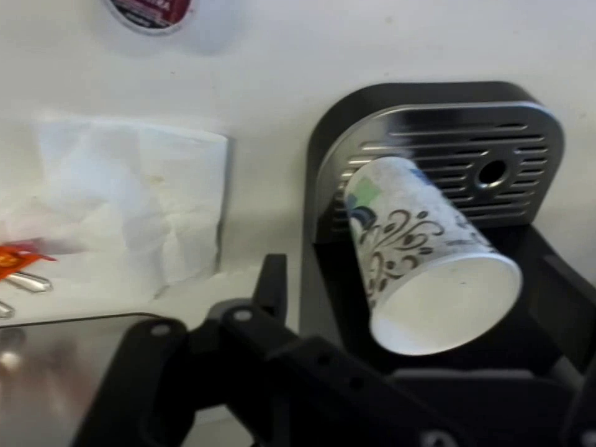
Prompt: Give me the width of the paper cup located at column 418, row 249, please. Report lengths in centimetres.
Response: 7.9 cm

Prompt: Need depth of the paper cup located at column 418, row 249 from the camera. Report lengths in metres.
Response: 0.243 m

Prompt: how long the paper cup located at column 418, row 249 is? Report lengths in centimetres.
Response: 12.5 cm

